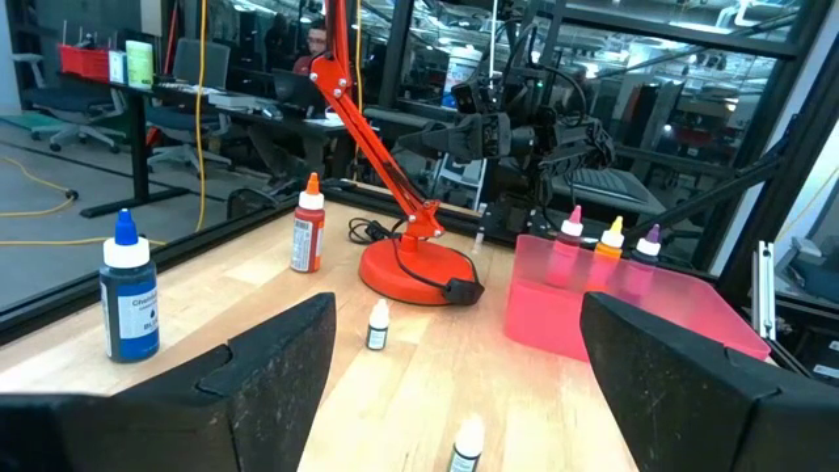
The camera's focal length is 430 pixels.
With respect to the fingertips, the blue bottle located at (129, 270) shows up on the left side of the frame.
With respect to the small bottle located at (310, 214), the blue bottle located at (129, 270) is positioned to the left in the frame.
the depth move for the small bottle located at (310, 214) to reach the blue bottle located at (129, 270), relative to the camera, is closer
